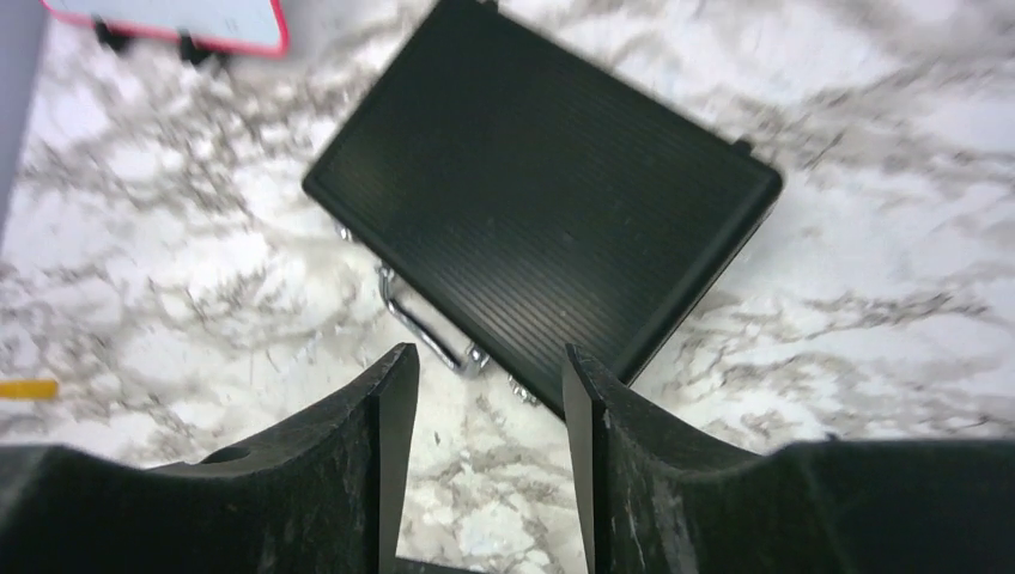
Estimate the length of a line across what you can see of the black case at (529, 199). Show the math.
Real span ~ 19.8 cm
Edge pixels: (440, 311), (623, 82)
Span in pixels = sqrt((623 - 440)**2 + (311 - 82)**2) = 293 px
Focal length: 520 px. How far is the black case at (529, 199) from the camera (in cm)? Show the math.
Depth = focal length * real span / span in pixels = 520 * 19.8 / 293 = 35.1 cm
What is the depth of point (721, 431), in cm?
35.2
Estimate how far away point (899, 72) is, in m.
0.357
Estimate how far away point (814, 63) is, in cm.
37.4
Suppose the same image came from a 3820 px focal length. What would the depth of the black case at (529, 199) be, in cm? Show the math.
Depth = focal length * real span / span in pixels = 3820 * 19.8 / 293 = 258.1 cm
